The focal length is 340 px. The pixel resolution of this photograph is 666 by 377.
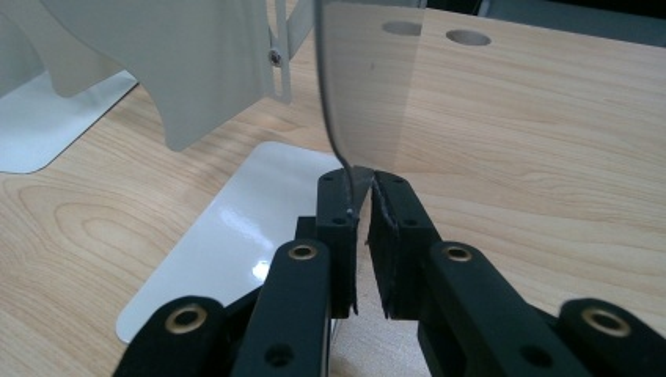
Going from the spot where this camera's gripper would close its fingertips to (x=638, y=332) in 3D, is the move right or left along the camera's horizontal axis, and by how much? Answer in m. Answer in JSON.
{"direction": "right", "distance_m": 0.039}

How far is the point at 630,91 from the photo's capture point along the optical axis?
303 millimetres

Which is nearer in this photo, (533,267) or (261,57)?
(533,267)

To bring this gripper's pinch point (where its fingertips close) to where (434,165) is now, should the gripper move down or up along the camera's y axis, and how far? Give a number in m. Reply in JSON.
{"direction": "up", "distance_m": 0.021}

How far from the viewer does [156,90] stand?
182 mm

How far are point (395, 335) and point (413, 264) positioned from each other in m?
0.07

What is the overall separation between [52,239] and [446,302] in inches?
7.33

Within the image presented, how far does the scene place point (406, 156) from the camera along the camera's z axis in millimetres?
221

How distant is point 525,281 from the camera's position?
15.7cm

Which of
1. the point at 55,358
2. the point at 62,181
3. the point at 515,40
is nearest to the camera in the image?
the point at 55,358

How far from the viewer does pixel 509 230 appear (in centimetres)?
17.9

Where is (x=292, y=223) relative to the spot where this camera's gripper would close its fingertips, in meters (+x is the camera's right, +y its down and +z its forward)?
(-0.029, 0.012, 0.065)

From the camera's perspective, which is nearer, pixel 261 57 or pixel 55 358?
pixel 55 358

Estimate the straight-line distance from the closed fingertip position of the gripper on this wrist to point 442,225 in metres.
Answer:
0.08

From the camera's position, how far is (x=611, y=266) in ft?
0.54

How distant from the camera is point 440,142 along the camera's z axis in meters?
0.23

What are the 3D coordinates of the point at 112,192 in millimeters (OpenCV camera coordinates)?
(-122, 2, 188)

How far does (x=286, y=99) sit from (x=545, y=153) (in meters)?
0.19

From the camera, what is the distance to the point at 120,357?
127mm

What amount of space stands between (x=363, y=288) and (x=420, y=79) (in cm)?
21.9

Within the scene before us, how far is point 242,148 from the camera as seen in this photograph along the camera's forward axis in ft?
0.73

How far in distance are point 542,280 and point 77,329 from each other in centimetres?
20.0

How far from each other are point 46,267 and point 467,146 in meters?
0.24

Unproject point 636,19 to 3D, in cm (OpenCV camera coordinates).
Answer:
(124.9, -69.2, 139.5)

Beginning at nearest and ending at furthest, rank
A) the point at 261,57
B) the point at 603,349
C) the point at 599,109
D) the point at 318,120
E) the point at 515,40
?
the point at 603,349
the point at 261,57
the point at 318,120
the point at 599,109
the point at 515,40

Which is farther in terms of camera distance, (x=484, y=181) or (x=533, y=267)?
(x=484, y=181)

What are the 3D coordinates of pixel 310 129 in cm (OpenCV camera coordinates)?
(-1.6, -4.1, 24.0)
